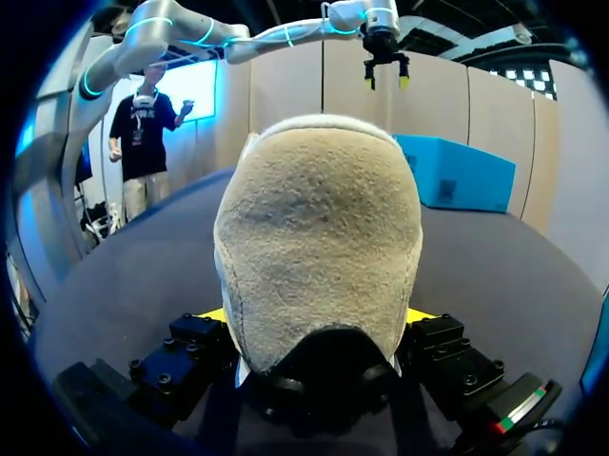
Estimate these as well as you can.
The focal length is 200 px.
How far are the spot at 381,67 and the beige-and-white laced trainer at 319,238 from each other?
around 1989 millimetres

Which one is closer up, the spot at 436,269 or the beige-and-white laced trainer at 319,238?
the beige-and-white laced trainer at 319,238

How far is the spot at 381,67 from where the picture was taken?
around 1262 millimetres

Looking at this photo, is the spot at 262,92 or the spot at 177,323 farther from where the picture was taken?
the spot at 262,92

For this image, is the spot at 191,323 less than 100 millimetres away from the camera?
yes

Depth of the spot at 401,226 from the viewer?
around 63 millimetres

Quick one: depth of the spot at 381,285?
around 62 millimetres

What's the straight distance from the spot at 177,323 over to the spot at 262,92?
around 2015 millimetres

